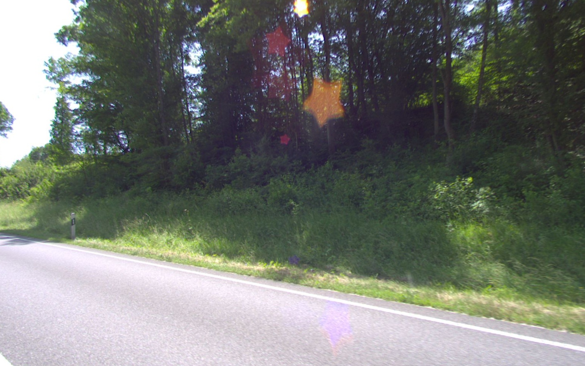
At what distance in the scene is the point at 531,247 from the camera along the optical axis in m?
8.23

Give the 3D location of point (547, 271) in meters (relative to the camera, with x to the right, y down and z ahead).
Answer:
(4.97, 1.69, 7.47)

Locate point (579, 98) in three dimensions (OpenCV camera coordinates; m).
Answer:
(9.04, -2.60, 12.22)

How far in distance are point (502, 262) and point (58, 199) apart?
40236 millimetres

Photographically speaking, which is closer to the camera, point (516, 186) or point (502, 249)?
point (502, 249)

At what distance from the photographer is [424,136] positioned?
2505 centimetres

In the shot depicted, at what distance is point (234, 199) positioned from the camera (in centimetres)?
1672

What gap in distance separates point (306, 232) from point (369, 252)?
2.61m

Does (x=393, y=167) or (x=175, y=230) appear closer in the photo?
(x=175, y=230)

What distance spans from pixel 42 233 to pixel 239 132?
17.8 meters

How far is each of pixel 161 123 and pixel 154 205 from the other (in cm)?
1123

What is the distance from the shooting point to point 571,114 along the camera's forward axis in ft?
41.6

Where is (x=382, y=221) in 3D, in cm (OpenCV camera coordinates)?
(278, 117, 1177)

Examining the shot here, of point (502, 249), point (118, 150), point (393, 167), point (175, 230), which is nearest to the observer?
point (502, 249)

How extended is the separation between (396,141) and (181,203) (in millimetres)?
13585

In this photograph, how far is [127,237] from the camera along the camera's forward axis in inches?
597

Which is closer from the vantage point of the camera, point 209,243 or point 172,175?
point 209,243

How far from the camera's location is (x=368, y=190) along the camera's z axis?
1353 cm

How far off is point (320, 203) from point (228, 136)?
20240mm

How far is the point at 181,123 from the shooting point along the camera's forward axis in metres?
35.9

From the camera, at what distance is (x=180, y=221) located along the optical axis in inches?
663

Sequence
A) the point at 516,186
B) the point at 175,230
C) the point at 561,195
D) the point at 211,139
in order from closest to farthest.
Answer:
1. the point at 561,195
2. the point at 516,186
3. the point at 175,230
4. the point at 211,139

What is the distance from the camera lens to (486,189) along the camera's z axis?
1243 centimetres
